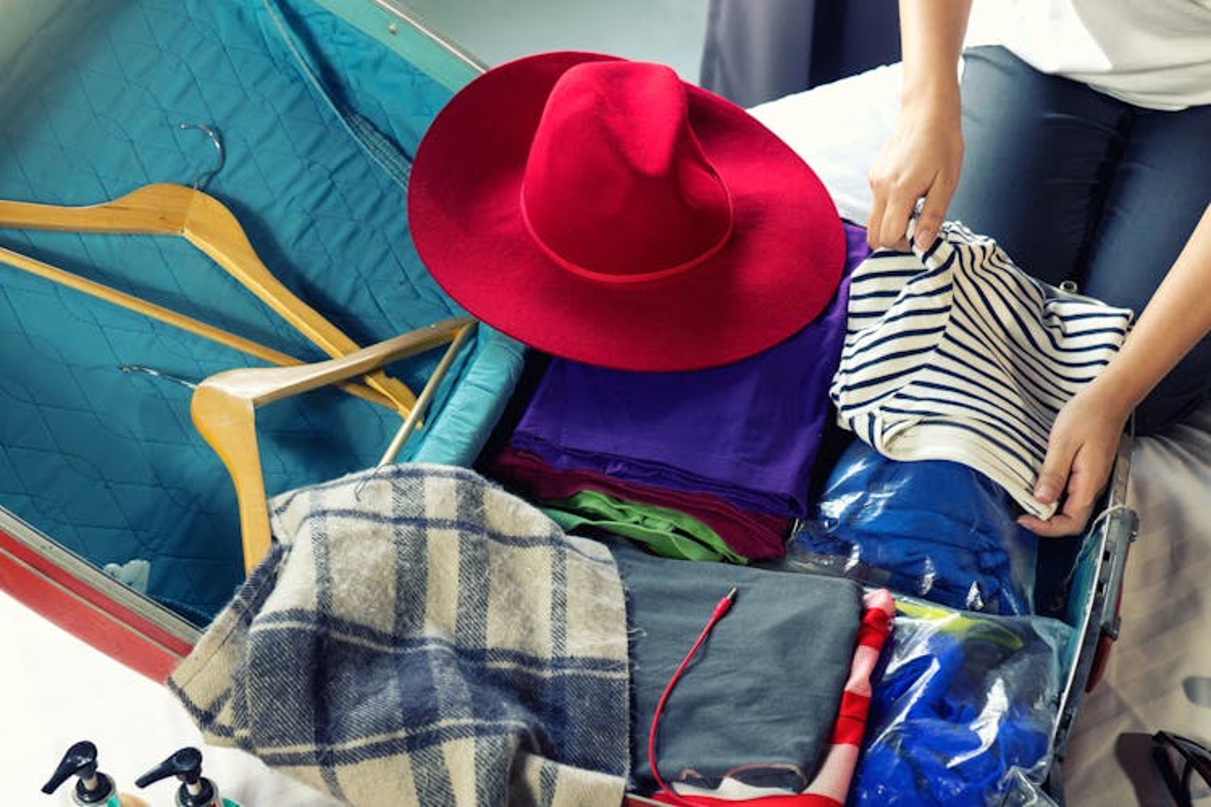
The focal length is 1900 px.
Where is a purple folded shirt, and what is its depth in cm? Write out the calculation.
Position in the image: (701, 417)
Opposite edges: (514, 446), (827, 391)
Apparent size = sqrt((827 - 514)**2 + (446 - 391)**2) = 318 px
Physical size ~ 28.2 cm
Distance from the camera = focal length * physical size / apparent size = 1900 * 28.2 / 318 = 168.5 cm
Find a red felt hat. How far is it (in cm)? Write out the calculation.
Position in the image: (622, 215)
Opposite edges: (415, 160), (838, 276)
Apparent size = sqrt((838 - 415)**2 + (276 - 160)**2) = 439 px
Physical size ~ 40.2 cm
Distance from the camera = focal length * physical size / apparent size = 1900 * 40.2 / 439 = 174.0 cm
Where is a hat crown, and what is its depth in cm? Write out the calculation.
Position in the image: (622, 176)
Opposite edges: (583, 63), (657, 278)
Apparent size = sqrt((657 - 583)**2 + (278 - 63)**2) = 227 px
Physical size ~ 20.4 cm
Distance from the camera = focal length * physical size / apparent size = 1900 * 20.4 / 227 = 170.7 cm
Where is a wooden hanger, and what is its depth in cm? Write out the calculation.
Position in the image: (272, 384)
Opposite edges: (220, 455), (469, 317)
Apparent size = sqrt((469 - 220)**2 + (455 - 317)**2) = 285 px
Physical size ~ 24.6 cm
Distance from the camera = focal length * physical size / apparent size = 1900 * 24.6 / 285 = 164.0 cm
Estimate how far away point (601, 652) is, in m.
1.514
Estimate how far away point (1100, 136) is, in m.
1.983
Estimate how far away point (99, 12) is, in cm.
186.2
